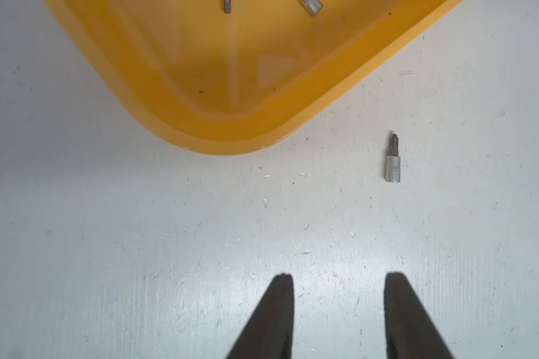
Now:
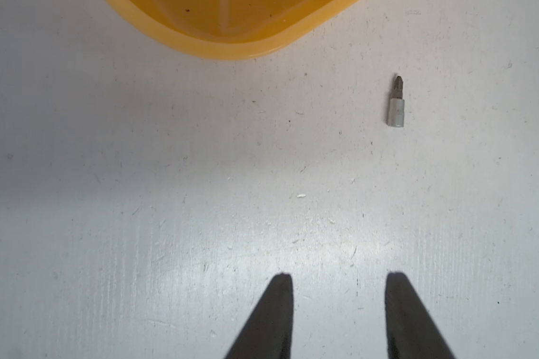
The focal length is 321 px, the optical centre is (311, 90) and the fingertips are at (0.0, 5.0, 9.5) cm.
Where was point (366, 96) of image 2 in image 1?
[364, 154]
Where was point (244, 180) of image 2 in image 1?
[252, 241]
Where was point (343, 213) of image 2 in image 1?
[346, 266]
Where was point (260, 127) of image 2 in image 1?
[266, 191]
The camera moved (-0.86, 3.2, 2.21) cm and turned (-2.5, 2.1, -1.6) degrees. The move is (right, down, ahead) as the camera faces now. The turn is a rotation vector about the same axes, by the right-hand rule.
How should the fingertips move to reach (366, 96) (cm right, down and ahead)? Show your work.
In image 1: (364, 154)
Lens distortion: small, but non-square pixels can throw off triangulation
Estimated depth ≈ 22.3 cm
Right of the camera = (x - centre x) · depth / focal length = (366 - 311) · 22.3 / 321 = 3.8 cm
Down from the camera = (y - centre y) · depth / focal length = (96 - 90) · 22.3 / 321 = 0.4 cm
From the fingertips = (right, down, depth) - fingertips = (3.8, 0.4, 22.3) - (0.0, 5.0, 9.5) = (3.8, -4.6, 12.8) cm
Would closing now pinch that exact spot? no
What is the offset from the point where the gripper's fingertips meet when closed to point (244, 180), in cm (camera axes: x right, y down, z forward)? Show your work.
In image 1: (252, 241)
Lens distortion: small, but non-square pixels can throw off triangulation
Estimated depth ≈ 19.1 cm
Right of the camera ≈ -4.0 cm
Down from the camera ≈ 5.0 cm
From the fingertips = (right, down, depth) - fingertips = (-4.0, 5.0, 19.1) - (0.0, 5.0, 9.5) = (-4.0, 0.0, 9.6) cm
Would closing now pinch that exact spot? no
